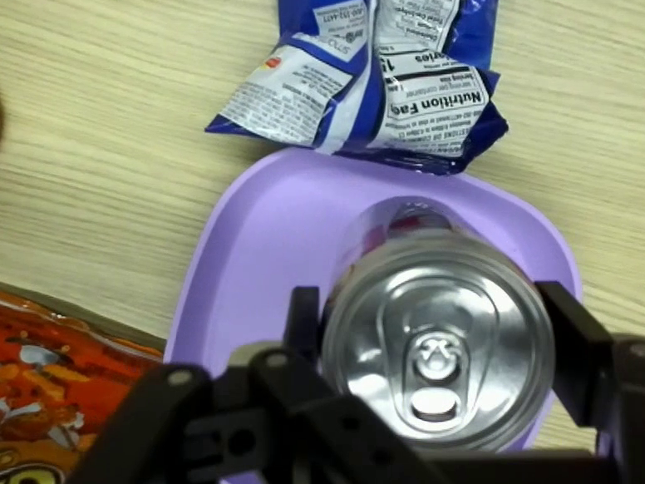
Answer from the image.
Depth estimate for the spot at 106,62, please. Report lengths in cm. Roughly 28.3 cm.
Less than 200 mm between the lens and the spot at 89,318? no
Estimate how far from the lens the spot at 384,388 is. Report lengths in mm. Depth: 149 mm.
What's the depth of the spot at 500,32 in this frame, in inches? About 11.3 in from the camera.
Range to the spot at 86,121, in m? It's roughly 0.288 m from the lens.
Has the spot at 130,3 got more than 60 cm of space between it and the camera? no
